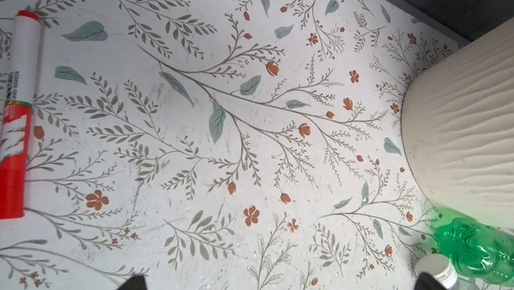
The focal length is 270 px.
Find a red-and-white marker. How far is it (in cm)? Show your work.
Pixel: (18, 109)
Edges: (6, 218), (30, 11)
Apparent size = √((30 - 6)² + (218 - 11)²) = 208 px
Real size ≈ 14.2 cm
Distance = focal length · real size / apparent size = 270 · 14.2 / 208 = 18.4 cm
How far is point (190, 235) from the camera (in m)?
0.23
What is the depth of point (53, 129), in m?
0.21
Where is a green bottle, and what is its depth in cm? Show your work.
Pixel: (488, 254)
Edges: (478, 277), (498, 230)
Apparent size = √((498 - 478)² + (277 - 230)²) = 51 px
Real size ≈ 6.2 cm
Distance = focal length · real size / apparent size = 270 · 6.2 / 51 = 32.8 cm
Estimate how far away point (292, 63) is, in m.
0.32
